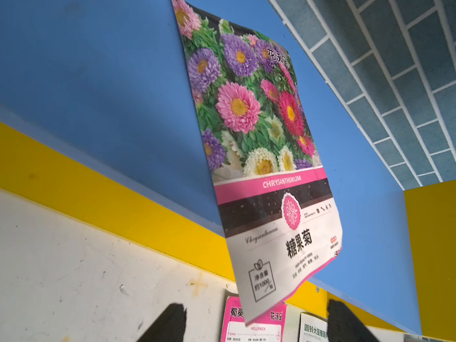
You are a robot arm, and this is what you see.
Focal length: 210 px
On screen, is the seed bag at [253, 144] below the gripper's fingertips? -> no
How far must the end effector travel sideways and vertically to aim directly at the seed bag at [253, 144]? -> left by 0.1 centimeters, up by 4.7 centimeters
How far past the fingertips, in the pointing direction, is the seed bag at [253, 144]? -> approximately 7.1 centimeters
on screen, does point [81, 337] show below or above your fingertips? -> below
